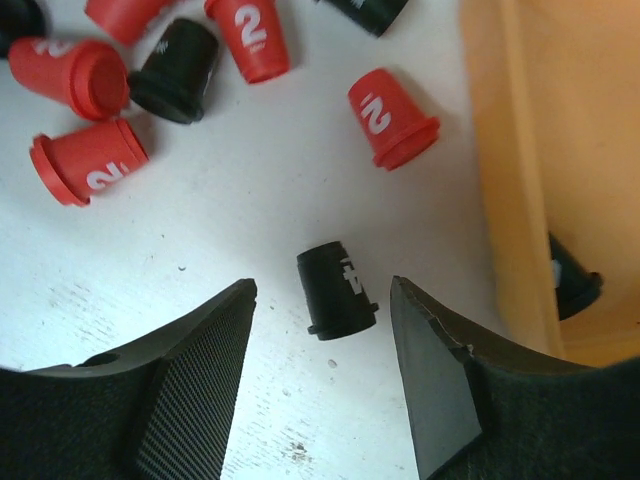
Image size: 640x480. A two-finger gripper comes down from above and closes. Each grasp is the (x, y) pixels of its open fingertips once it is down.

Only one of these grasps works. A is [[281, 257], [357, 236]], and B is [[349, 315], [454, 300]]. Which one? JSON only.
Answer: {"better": "A", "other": "finger_hits_object"}

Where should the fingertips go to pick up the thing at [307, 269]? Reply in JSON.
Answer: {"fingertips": [[283, 305], [375, 264]]}

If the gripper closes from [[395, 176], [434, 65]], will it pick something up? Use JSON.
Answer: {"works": false, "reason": "blocked"}

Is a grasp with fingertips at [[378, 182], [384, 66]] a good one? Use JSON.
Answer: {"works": true}

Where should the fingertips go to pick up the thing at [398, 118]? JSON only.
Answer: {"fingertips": [[386, 62], [388, 186]]}

